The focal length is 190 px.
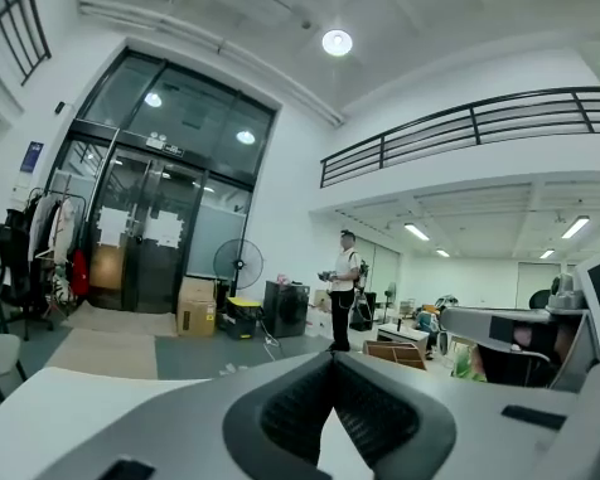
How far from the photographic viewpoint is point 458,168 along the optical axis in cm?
192.5

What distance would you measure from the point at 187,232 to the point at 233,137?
6.925ft

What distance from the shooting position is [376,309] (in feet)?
18.993

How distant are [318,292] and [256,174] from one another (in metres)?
2.952

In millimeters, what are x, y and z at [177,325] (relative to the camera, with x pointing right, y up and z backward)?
(-1794, -1173, -2410)

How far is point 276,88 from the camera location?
3.904m

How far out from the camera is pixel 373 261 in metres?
5.935

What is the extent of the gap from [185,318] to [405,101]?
531.6 cm

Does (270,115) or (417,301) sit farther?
(417,301)

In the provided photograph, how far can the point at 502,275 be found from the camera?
13.333ft

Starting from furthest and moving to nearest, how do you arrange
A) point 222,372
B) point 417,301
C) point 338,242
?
point 417,301, point 338,242, point 222,372

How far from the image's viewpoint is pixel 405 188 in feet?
8.301

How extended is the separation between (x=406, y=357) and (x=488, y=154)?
2680 millimetres

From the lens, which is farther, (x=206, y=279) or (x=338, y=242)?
(x=338, y=242)

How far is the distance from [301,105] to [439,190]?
388.0 cm

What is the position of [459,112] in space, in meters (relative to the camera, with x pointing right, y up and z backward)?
(2.371, 2.086, -2.099)

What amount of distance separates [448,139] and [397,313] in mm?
5929

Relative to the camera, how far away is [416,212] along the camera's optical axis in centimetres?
328.5

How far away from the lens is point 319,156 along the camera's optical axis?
4.594 m

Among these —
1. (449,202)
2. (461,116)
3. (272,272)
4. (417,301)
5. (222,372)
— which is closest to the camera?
(222,372)

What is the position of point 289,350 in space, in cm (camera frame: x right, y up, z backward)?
(-19.3, -158.9, -251.0)

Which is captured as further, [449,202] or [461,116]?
[449,202]

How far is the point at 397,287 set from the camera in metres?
6.355
